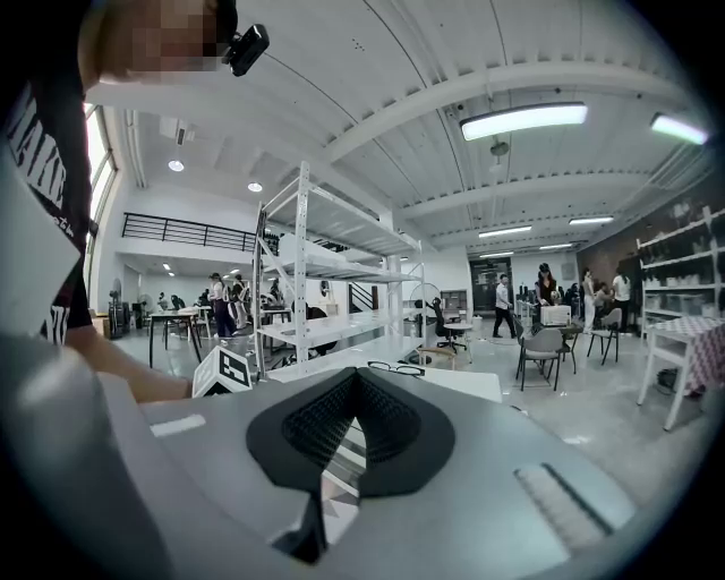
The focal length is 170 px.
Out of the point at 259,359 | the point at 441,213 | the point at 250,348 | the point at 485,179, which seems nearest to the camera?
the point at 259,359

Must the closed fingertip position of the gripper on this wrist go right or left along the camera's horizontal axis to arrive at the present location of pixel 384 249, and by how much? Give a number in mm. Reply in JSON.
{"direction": "right", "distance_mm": 309}

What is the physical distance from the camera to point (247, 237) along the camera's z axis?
229.67 inches

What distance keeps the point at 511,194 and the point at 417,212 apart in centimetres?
165.1

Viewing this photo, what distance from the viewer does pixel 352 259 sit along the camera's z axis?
5.728 m

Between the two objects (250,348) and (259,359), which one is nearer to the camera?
(259,359)

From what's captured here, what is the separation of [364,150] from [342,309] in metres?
3.554

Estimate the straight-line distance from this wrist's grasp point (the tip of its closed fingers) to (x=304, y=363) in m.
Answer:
0.766

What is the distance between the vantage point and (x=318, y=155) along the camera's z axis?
154.2 cm

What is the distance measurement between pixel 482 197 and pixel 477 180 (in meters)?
0.321

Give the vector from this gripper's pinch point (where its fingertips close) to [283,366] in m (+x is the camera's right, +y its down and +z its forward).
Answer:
(-0.985, 0.970, 1.850)

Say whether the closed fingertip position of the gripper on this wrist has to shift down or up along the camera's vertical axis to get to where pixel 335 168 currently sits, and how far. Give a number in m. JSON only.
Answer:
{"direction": "up", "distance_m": 1.412}

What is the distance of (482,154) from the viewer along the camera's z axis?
5.091 feet

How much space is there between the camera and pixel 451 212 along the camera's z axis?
314.8 centimetres

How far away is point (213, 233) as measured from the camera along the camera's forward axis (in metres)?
4.767

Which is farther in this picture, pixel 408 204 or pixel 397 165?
pixel 408 204

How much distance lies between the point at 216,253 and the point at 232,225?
1169 millimetres

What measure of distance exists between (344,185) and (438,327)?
3.067 meters

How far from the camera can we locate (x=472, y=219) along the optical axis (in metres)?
3.396

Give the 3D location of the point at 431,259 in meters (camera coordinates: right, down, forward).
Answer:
(2.098, -0.797, 4.948)

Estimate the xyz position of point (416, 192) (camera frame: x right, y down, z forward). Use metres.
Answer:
(0.900, -1.556, 2.550)

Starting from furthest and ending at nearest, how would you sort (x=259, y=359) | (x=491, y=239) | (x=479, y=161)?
(x=491, y=239) > (x=479, y=161) > (x=259, y=359)

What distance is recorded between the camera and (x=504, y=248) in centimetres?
392.5

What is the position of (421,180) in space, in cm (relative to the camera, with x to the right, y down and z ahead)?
(89.6, -157.2, 223.9)

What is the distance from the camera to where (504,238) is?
373.0 centimetres

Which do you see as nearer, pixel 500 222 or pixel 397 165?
pixel 397 165

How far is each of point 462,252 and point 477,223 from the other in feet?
3.308
